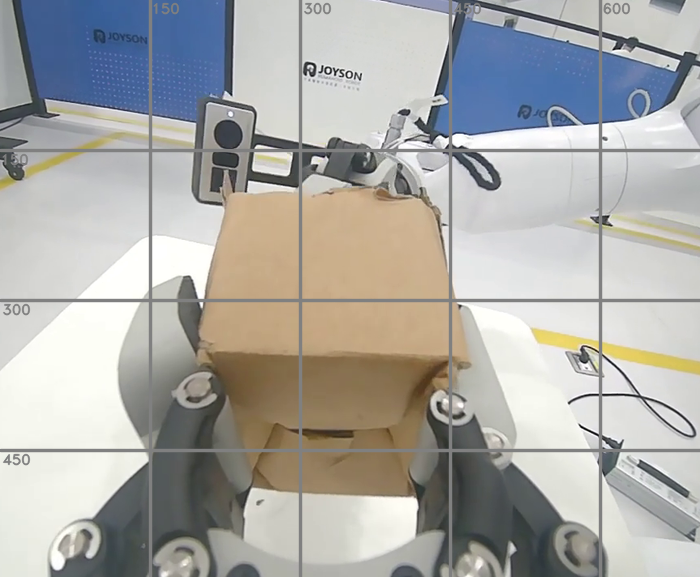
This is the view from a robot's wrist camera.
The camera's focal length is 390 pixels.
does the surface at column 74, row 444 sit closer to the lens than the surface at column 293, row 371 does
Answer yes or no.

no

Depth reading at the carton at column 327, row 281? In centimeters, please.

10.8 centimetres

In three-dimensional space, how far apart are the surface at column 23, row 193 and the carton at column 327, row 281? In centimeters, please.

236.8 centimetres

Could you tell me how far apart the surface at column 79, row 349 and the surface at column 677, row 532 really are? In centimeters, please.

146.0 centimetres

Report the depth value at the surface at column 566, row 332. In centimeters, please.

172.8 centimetres

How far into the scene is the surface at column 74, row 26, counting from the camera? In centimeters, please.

246.0 centimetres

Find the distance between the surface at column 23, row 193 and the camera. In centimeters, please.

179.3 centimetres

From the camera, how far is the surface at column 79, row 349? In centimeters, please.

36.7 centimetres

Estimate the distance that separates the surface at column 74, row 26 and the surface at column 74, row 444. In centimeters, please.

329.1 centimetres

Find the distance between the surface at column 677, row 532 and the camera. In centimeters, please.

100.0 centimetres

